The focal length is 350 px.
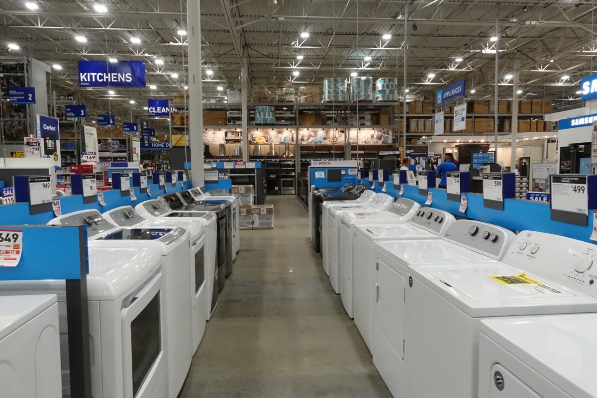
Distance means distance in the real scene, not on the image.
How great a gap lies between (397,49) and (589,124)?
677 cm

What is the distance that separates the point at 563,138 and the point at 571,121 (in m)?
1.04

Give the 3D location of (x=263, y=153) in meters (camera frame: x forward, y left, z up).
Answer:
(12.96, 1.27, 1.67)

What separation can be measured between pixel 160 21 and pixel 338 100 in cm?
570

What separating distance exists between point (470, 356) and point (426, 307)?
1.16 ft

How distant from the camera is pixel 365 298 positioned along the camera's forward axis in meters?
2.60

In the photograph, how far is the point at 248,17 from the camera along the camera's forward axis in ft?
32.7

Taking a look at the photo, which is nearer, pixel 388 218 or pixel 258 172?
pixel 388 218

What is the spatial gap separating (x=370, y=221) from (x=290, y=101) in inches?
351

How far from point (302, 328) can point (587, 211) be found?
2.26m

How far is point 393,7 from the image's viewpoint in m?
10.1

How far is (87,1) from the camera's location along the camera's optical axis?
28.4 feet

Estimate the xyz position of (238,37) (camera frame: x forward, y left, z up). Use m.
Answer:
(10.38, 1.78, 4.75)

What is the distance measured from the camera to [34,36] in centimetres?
1124

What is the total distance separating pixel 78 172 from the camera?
860 cm

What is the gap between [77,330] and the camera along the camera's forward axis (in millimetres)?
1198

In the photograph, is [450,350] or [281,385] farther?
[281,385]

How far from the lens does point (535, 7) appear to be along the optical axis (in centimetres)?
970

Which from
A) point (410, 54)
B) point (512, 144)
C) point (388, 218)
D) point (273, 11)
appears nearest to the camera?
point (388, 218)

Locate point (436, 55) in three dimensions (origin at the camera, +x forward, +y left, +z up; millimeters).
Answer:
(13578, -5315, 5507)

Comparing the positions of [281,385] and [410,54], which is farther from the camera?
[410,54]

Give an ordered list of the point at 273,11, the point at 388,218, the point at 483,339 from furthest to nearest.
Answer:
the point at 273,11 > the point at 388,218 > the point at 483,339

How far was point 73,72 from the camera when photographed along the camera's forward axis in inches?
584
